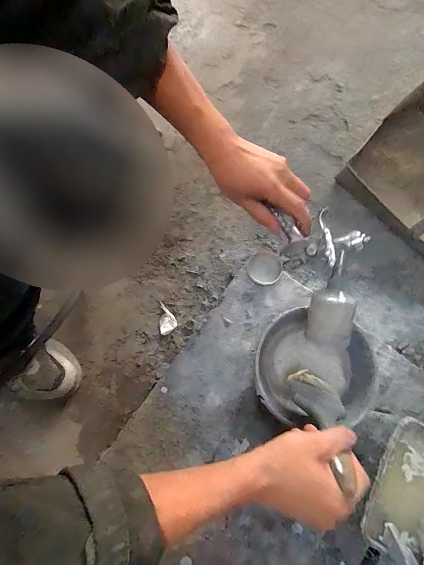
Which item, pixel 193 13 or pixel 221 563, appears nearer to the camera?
pixel 221 563

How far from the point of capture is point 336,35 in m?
0.742

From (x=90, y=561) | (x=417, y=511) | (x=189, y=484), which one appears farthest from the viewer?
(x=417, y=511)

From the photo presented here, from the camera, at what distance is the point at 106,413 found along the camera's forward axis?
539 mm

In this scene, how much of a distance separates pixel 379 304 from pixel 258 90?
1.774 feet

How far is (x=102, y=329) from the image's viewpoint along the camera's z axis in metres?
0.575

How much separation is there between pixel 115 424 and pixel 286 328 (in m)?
0.336

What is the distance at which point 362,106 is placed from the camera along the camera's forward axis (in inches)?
27.10

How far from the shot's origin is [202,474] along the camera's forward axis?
28.0cm

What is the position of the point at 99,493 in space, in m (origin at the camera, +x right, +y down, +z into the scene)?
(-0.092, 0.173, 0.251)

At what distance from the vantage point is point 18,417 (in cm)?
52.3

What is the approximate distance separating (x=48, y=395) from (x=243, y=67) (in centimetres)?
79.1

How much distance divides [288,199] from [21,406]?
1.780 feet

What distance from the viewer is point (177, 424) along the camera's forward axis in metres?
0.478

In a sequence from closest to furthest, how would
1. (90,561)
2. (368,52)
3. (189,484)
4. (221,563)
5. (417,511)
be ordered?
(90,561), (189,484), (417,511), (221,563), (368,52)

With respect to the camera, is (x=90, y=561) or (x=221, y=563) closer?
(x=90, y=561)

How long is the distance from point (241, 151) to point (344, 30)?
0.673 m

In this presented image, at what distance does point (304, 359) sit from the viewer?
19.24 inches

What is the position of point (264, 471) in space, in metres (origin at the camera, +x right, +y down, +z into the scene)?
(0.048, 0.173, 0.281)

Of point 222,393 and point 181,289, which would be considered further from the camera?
point 181,289

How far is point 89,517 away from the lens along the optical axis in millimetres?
232

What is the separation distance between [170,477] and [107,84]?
2.301 feet

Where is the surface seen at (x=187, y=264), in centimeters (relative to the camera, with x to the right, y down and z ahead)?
(-4.9, -3.6, 61.9)
